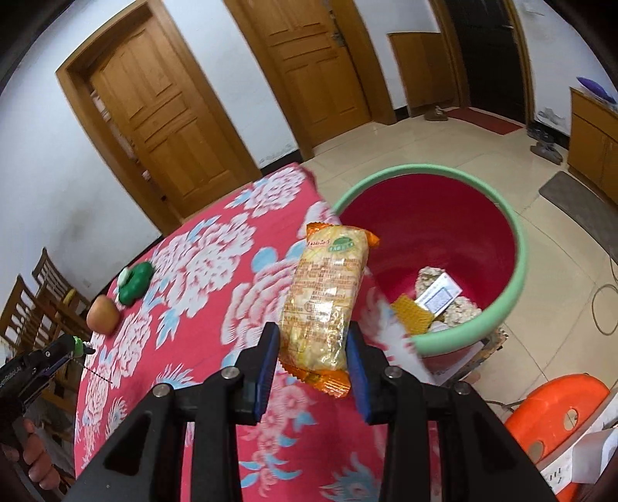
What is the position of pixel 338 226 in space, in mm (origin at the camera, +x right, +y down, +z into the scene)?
(18, -26, 146)

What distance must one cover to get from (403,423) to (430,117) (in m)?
2.347

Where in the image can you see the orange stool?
(560,409)

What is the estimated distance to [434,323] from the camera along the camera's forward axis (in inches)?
14.42

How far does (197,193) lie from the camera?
1.907 metres

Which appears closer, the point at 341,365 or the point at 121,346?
the point at 341,365

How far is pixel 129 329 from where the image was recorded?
0.288 metres

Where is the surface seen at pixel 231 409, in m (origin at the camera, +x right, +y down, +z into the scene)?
(-0.025, 0.045, 0.063)

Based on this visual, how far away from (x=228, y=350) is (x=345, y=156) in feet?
5.616

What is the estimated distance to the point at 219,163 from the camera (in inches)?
69.69

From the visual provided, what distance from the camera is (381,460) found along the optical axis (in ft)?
0.333

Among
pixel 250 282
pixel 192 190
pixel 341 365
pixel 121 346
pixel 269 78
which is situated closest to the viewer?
pixel 341 365

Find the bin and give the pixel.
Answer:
[518, 247]

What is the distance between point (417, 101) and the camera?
5.523 ft

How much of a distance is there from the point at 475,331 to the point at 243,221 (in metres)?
0.321

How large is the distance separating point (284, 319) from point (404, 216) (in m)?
0.286

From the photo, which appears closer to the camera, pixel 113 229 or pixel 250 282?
pixel 250 282

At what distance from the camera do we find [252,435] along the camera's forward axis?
0.138 m

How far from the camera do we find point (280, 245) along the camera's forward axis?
0.874 feet
